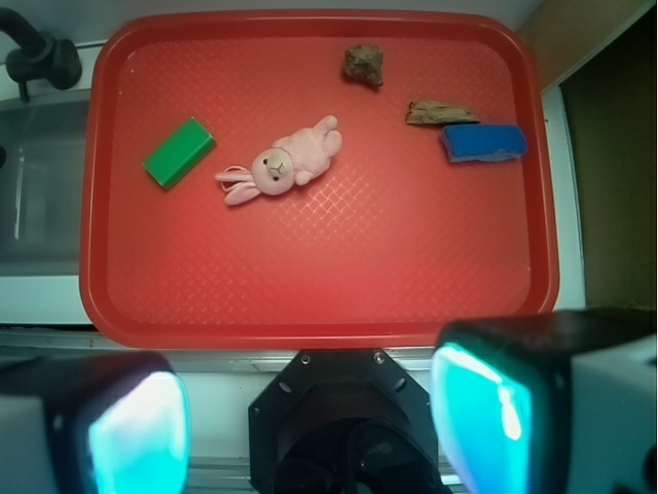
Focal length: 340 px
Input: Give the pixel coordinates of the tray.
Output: 308,298
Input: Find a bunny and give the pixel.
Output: 283,164
